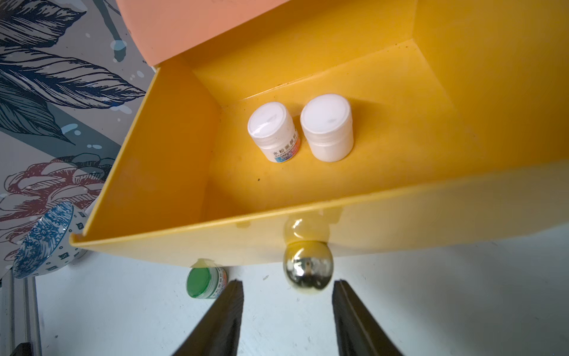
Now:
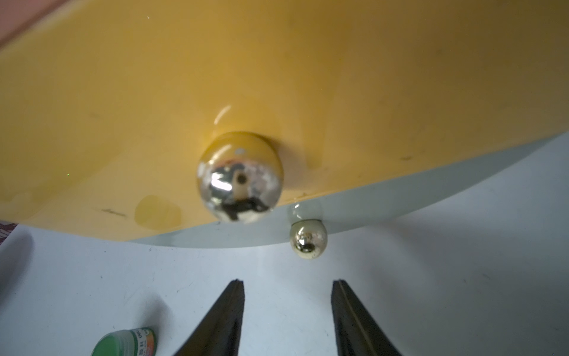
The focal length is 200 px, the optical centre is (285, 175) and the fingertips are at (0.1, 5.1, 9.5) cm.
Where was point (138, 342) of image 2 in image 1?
[218, 273]
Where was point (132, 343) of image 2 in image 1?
[216, 274]
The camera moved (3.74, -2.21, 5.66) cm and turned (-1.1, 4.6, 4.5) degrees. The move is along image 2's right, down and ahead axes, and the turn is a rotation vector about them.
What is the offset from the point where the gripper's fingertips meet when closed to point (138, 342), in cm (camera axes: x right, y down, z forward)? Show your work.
Same point in image 1: (218, 273)
Lens distortion: small
Without the rotation = (218, 273) rotated by (1.1, -4.6, -4.5) degrees = (208, 277)
Parallax in x = 208 − 138 = 70 px
Pixels from centre = 208 − 285 = -77 px
Depth = (focal length × move right − pixels from centre × move ahead) ÷ parallax = (200 × 3.74 − (-77) × 5.66) ÷ 70 = (748 − (-435.82)) ÷ 70 = 1183.82 ÷ 70 = 16.9 cm
Right of the camera ≈ -12.5 cm
Down from the camera ≈ 13.2 cm
Offset = (right, down, depth) − fingertips = (-12.5, 13.2, 16.9) − (0.1, 5.1, 9.5) = (-12.6, 8.1, 7.4) cm
Would closing now pinch that exact spot? no
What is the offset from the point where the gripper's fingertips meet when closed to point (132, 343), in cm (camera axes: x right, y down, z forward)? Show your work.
Same point in image 1: (216, 274)
Lens distortion: small
Without the rotation = (216, 274) rotated by (1.1, -4.6, -4.5) degrees = (206, 278)
Parallax in x = 206 − 132 = 74 px
Pixels from centre = 206 − 285 = -79 px
Depth = (focal length × move right − pixels from centre × move ahead) ÷ parallax = (200 × 3.74 − (-79) × 5.66) ÷ 74 = (748 − (-447.14)) ÷ 74 = 1195.14 ÷ 74 = 16.2 cm
Right of the camera ≈ -12.5 cm
Down from the camera ≈ 12.7 cm
Offset = (right, down, depth) − fingertips = (-12.5, 12.7, 16.2) − (0.1, 5.1, 9.5) = (-12.6, 7.6, 6.7) cm
Would closing now pinch that exact spot? no
